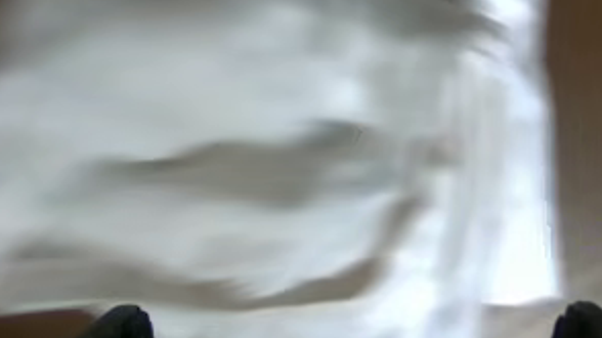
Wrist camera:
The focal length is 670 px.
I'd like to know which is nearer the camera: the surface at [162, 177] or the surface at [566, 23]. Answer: The surface at [162, 177].
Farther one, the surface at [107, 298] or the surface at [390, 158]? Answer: The surface at [107, 298].
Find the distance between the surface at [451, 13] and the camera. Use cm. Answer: Approx. 21.4 centimeters.
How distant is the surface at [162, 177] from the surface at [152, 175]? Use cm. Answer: Approx. 0.3 centimeters.
